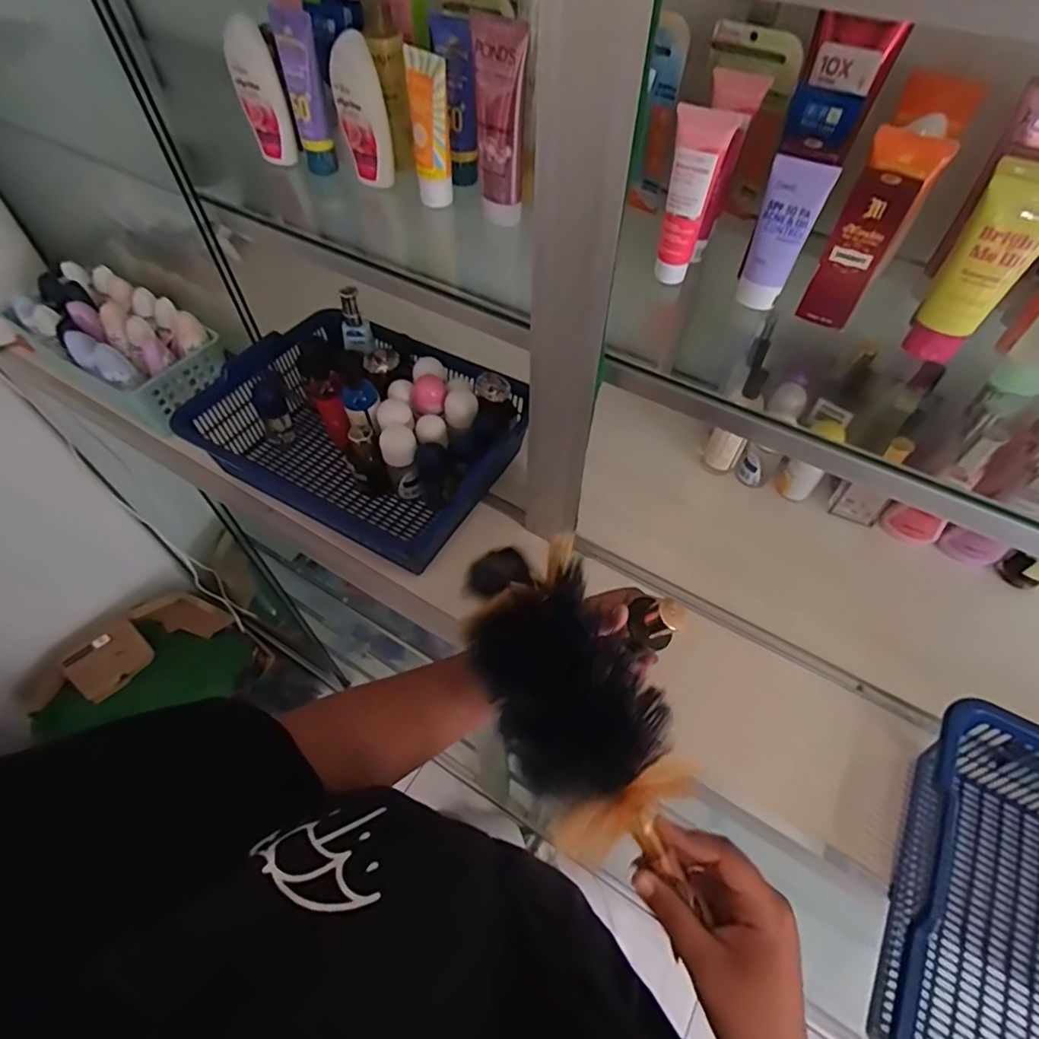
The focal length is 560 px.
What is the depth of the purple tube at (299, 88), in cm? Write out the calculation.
Opposite edges: (285, 3), (329, 175)
True size: about 18.2 cm
Apparent size = sqrt((329 - 285)^2 + (175 - 3)^2) = 178 px
Distance = focal length * true size / apparent size = 560 * 18.2 / 178 = 57.3 cm
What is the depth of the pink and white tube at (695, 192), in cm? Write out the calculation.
Opposite edges: (710, 108), (677, 285)
True size: about 14.7 cm
Apparent size = sqrt((710 - 677)^2 + (285 - 108)^2) = 180 px
Distance = focal length * true size / apparent size = 560 * 14.7 / 180 = 45.7 cm
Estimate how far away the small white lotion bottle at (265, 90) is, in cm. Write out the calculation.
Opposite edges: (232, 14), (286, 167)
True size: about 16.9 cm
Apparent size = sqrt((286 - 232)^2 + (167 - 14)^2) = 162 px
Distance = focal length * true size / apparent size = 560 * 16.9 / 162 = 58.4 cm
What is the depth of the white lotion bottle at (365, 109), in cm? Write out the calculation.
Opposite edges: (343, 30), (378, 189)
True size: about 16.1 cm
Apparent size = sqrt((378 - 343)^2 + (189 - 30)^2) = 163 px
Distance = focal length * true size / apparent size = 560 * 16.1 / 163 = 55.3 cm
